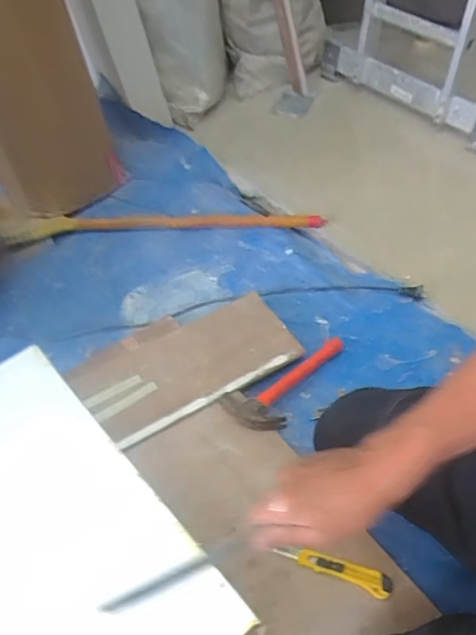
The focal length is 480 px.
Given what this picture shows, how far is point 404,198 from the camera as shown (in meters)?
1.266

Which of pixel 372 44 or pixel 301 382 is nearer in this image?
pixel 301 382

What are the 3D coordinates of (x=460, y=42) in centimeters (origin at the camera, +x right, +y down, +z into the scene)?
(54.8, -61.7, 128.6)

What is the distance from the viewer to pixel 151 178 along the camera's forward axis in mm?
1501

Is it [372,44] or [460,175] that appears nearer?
[460,175]

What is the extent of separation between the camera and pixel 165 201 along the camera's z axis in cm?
147.1

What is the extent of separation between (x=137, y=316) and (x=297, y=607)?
747 mm

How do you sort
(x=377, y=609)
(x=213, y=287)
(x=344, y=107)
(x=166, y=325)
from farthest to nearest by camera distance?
(x=344, y=107) → (x=213, y=287) → (x=166, y=325) → (x=377, y=609)

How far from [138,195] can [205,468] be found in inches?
34.06

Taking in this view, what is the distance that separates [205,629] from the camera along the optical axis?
0.336 metres

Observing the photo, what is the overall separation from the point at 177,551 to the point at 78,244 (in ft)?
3.583

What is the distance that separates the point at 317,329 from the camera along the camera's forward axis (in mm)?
1037

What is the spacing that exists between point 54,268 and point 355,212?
742 millimetres

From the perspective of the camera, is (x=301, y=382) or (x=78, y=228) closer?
(x=301, y=382)

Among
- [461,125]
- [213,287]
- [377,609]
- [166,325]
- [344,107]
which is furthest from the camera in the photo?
[344,107]

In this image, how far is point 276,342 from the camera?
0.966m

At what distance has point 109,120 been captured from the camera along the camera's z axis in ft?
5.196

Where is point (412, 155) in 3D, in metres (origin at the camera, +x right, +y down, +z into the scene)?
(0.483, -0.402, 1.383)

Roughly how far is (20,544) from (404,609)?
49.3 centimetres

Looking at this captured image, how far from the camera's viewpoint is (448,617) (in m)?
0.439

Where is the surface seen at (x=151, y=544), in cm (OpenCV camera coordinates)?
(-7.8, 20.9, 41.6)

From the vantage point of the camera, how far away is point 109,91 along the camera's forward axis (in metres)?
1.619

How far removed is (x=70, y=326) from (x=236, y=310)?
372 mm
